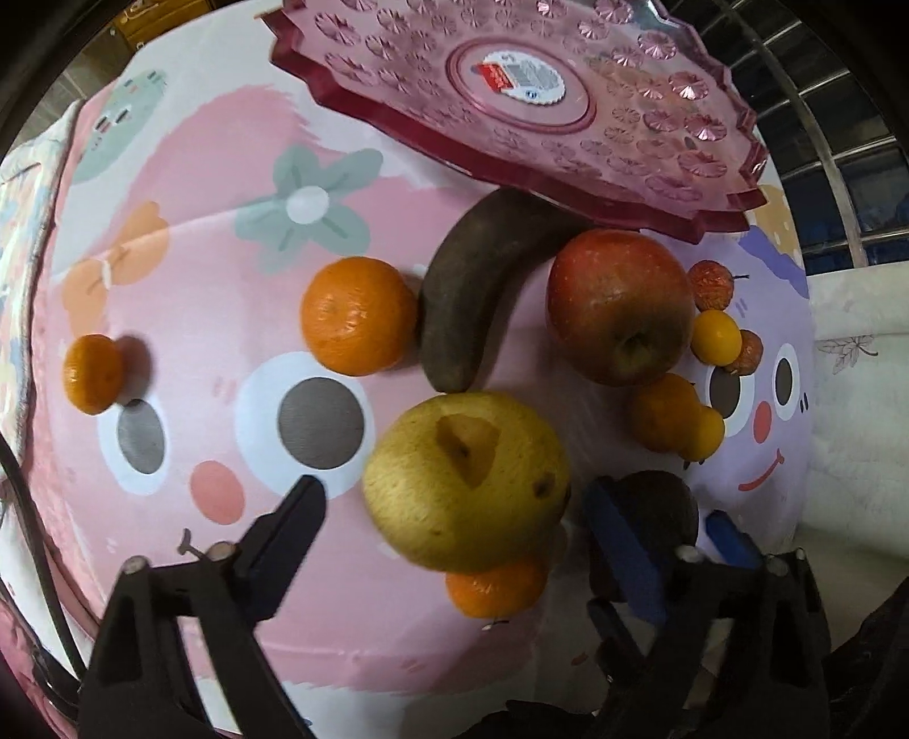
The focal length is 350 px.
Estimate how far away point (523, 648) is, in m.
0.171
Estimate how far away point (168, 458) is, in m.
0.136
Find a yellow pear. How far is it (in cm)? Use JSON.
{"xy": [465, 483], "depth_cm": 10.0}
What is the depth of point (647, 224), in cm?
9.4
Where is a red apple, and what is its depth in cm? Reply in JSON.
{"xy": [620, 301], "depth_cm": 10.7}
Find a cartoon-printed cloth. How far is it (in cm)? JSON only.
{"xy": [213, 191], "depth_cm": 13.2}
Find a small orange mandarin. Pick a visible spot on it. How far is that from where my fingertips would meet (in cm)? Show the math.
Where the fingertips would meet: pixel (452, 476), depth ~ 13.1 cm
Small orange mandarin: pixel (358, 308), depth ~ 11.4 cm
Ahead = object depth - fingertip depth = 11.4 - 13.1 = -1.7 cm
Right of the fingertips ~ -3.2 cm
Down from the fingertips ~ -6.1 cm
Distance = sqrt(ahead**2 + right**2 + down**2) = sqrt((-1.7)**2 + (-3.2)**2 + (-6.1)**2) = 7.1 cm
